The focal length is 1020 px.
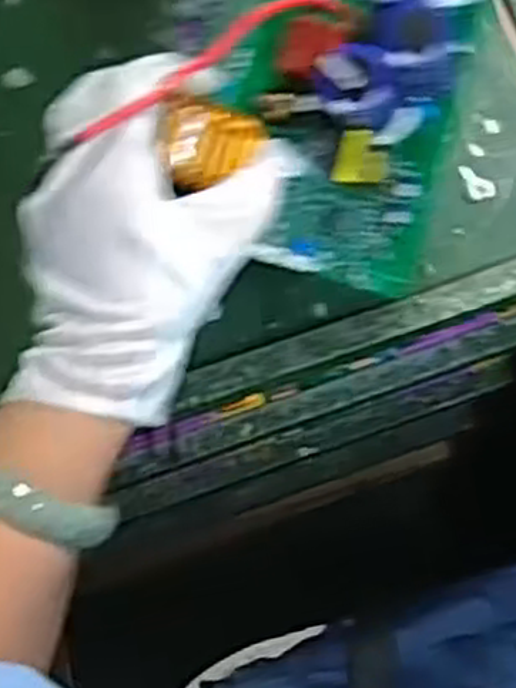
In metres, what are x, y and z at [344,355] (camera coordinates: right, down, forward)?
(0.049, 0.006, 0.573)

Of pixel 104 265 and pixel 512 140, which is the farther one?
pixel 512 140

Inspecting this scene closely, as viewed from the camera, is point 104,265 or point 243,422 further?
point 243,422

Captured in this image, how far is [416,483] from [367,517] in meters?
0.071

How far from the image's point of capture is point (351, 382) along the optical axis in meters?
0.682

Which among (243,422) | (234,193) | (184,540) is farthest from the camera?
(184,540)

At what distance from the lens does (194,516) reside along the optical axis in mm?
917

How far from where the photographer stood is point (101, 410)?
0.409 m

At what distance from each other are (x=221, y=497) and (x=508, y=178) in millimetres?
421

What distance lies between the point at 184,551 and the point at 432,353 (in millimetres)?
355

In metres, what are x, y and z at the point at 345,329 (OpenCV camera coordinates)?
(0.049, -0.008, 0.570)

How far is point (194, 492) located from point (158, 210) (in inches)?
16.79

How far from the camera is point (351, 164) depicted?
0.432m

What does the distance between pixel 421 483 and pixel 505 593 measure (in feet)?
1.996

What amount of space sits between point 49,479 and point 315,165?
177mm

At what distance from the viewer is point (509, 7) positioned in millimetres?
621

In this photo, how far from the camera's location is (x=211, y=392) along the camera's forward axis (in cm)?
57.3

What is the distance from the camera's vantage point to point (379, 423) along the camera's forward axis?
799 mm

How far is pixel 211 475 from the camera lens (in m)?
0.800

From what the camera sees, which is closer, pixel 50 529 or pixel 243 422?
pixel 50 529

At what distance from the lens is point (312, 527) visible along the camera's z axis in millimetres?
1189

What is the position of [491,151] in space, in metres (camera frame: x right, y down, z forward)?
(0.144, -0.119, 0.614)

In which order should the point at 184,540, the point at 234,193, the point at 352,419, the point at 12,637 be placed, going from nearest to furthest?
the point at 12,637, the point at 234,193, the point at 352,419, the point at 184,540
